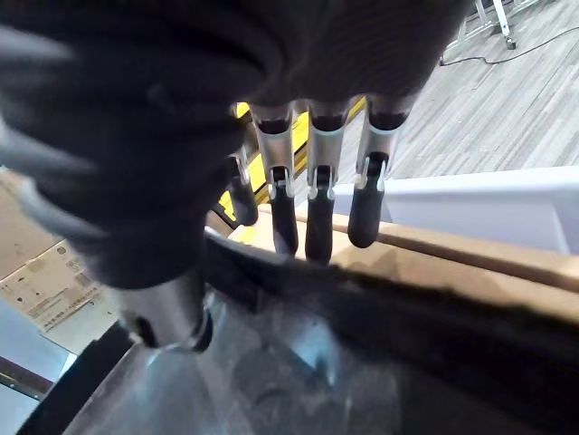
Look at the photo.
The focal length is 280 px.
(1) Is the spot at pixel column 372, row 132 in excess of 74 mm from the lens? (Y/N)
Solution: Y.
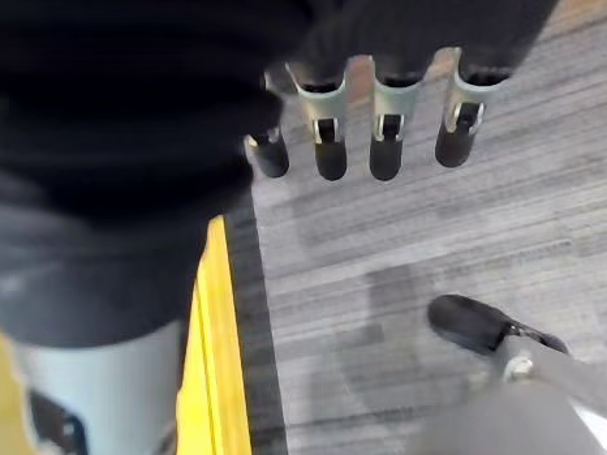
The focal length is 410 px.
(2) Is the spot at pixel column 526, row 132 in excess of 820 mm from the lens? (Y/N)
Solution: N.
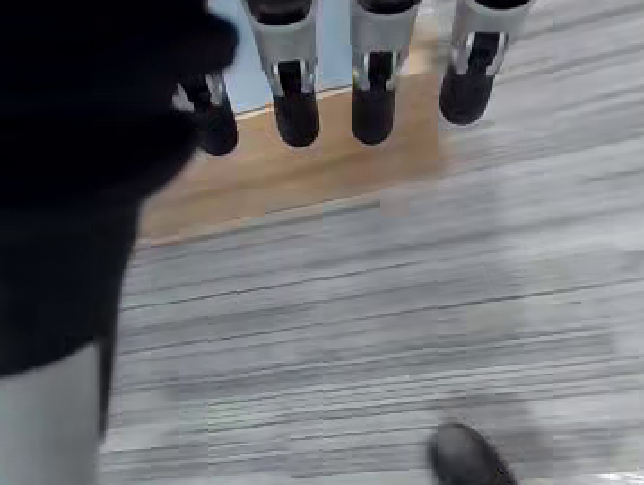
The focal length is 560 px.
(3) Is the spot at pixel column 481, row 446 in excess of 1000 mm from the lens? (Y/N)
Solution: N.
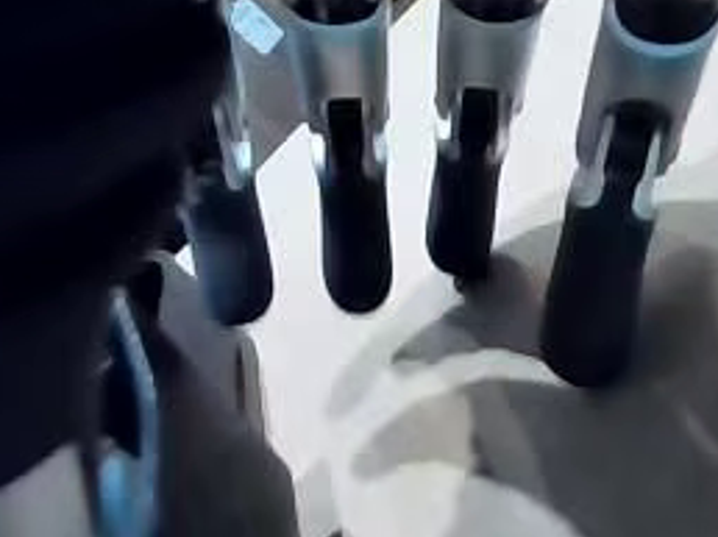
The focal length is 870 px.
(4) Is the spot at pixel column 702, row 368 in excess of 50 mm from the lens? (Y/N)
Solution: Y.
